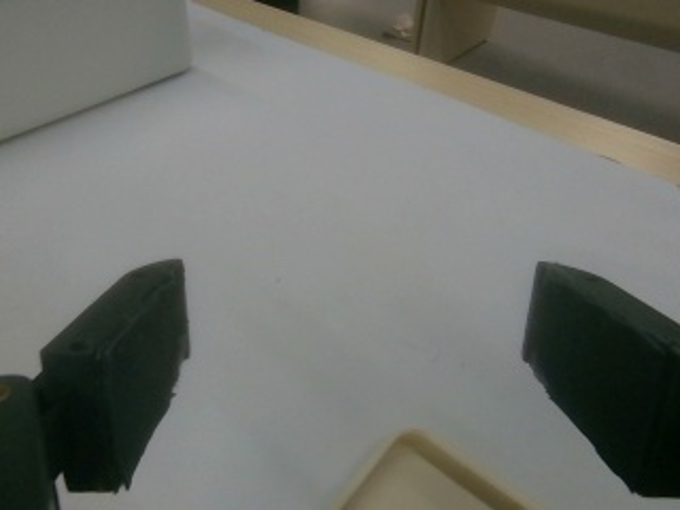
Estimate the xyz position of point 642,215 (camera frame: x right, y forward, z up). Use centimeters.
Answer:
(18.5, 29.2, 2.4)

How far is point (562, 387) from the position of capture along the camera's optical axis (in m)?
0.089

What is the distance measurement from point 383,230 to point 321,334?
0.267ft

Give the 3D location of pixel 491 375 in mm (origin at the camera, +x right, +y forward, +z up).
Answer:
(68, 211, -54)

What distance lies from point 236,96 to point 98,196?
0.487 feet

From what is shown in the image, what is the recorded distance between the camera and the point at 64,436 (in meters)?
0.063

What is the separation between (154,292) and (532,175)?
11.60 inches

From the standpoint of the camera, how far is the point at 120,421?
0.066 metres

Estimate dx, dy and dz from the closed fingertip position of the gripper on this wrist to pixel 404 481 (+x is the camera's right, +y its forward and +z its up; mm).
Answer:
(22, 62, -79)

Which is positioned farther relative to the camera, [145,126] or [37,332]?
[145,126]

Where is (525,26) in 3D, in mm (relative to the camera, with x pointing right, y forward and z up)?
(909, 2311, 1122)

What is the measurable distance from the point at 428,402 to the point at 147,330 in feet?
0.502

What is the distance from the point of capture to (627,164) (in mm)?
366

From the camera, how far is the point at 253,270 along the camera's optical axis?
251 millimetres

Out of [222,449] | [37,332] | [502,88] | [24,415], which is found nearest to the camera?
[24,415]

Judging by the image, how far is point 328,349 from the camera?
218 millimetres

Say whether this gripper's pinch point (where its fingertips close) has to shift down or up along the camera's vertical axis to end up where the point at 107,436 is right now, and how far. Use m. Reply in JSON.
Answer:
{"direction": "down", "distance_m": 0.019}

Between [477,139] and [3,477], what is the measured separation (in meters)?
0.348

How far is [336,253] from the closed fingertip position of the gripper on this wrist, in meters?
0.149

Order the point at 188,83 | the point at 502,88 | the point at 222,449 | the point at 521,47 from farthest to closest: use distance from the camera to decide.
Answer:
1. the point at 521,47
2. the point at 502,88
3. the point at 188,83
4. the point at 222,449

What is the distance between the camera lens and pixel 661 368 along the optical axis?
0.224 ft

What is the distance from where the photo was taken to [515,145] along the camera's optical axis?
343mm

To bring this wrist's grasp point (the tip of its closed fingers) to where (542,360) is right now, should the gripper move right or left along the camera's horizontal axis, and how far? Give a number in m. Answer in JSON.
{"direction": "right", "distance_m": 0.038}

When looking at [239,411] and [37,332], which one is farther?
[37,332]

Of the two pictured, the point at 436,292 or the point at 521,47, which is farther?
the point at 521,47

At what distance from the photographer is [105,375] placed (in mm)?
62

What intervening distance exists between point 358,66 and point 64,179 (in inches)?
10.52
